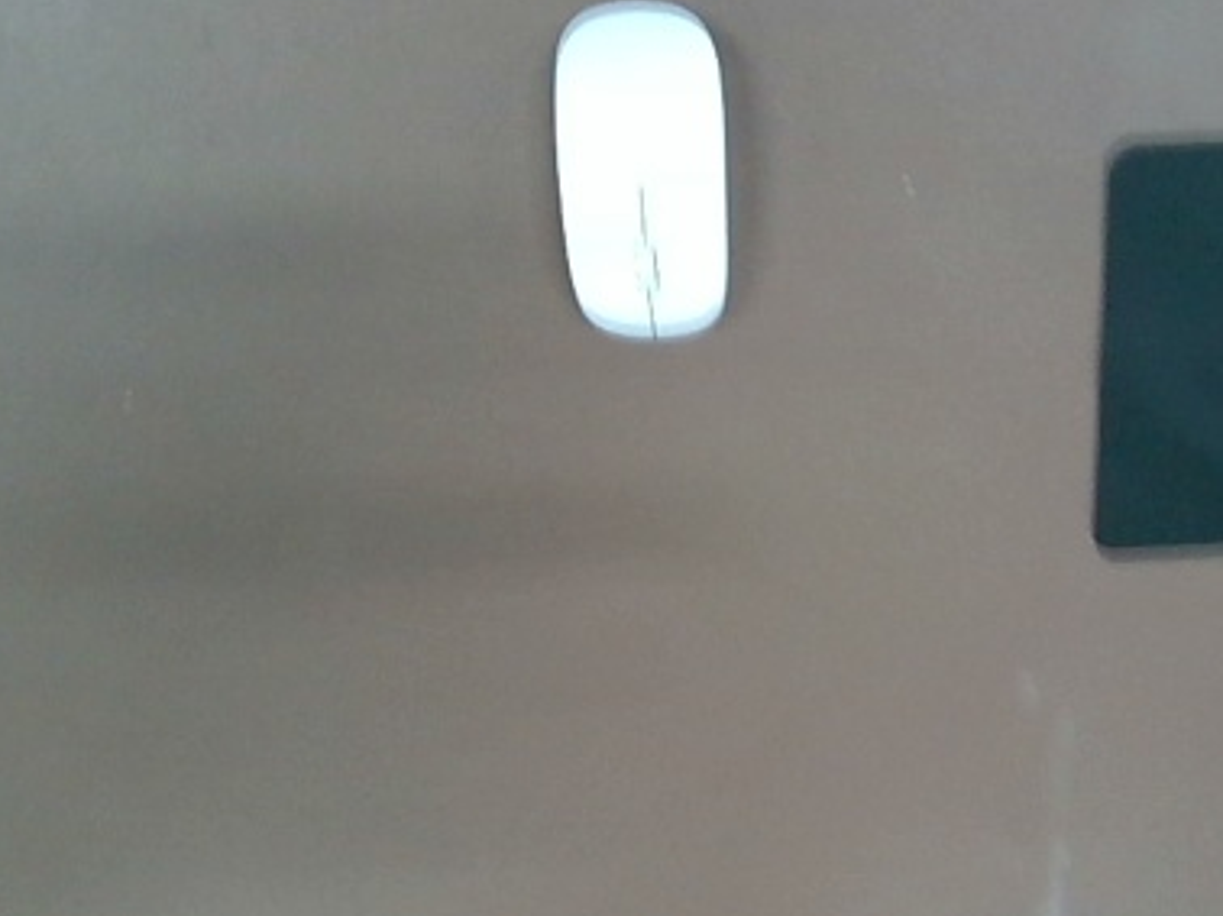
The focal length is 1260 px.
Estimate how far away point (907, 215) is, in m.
0.454
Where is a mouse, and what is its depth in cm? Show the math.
Position in the image: (635, 76)
Edges: (635, 0), (647, 337)
Size in the image = √((647 - 635)² + (337 - 0)²) = 337 px
Physical size ≈ 11.6 cm
Distance from the camera = focal length × physical size / size in the image = 1260 × 11.6 / 337 = 43.4 cm
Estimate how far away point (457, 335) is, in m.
0.469
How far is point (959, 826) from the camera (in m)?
0.557
